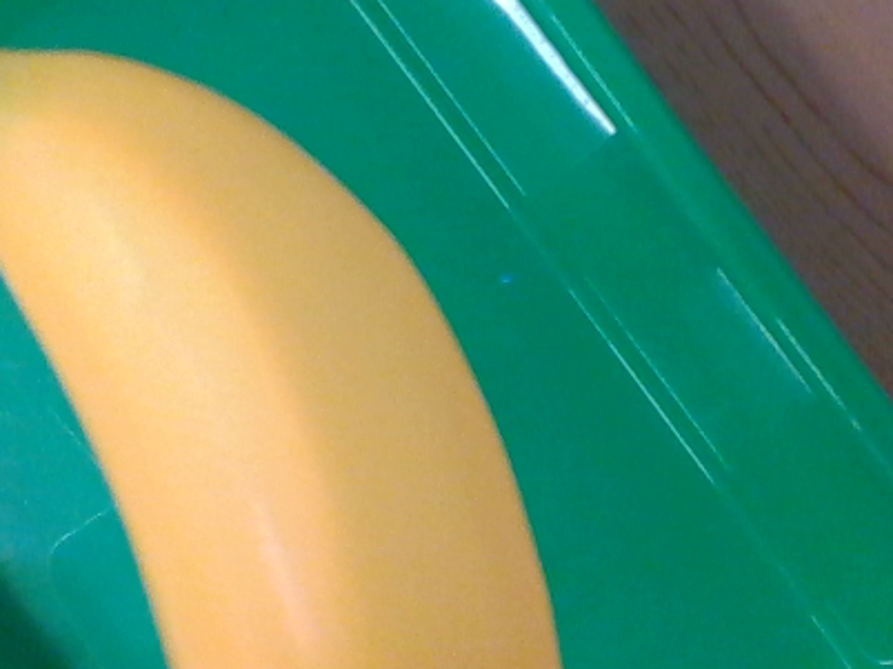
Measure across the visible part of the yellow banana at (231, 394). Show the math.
Real size ≈ 3.5 cm
Opposite edges: (103, 470), (420, 282)
Apparent size = √((420 − 103)² + (470 − 282)²) = 369 px
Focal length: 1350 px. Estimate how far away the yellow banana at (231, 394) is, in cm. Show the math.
Distance = focal length × real size / apparent size = 1350 × 3.5 / 369 = 12.8 cm
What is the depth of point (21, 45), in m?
0.425
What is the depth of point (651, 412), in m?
0.417
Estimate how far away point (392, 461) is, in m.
0.120
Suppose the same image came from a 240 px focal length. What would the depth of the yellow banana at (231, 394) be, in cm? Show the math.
Distance = focal length × real size / apparent size = 240 × 3.5 / 369 = 2.3 cm
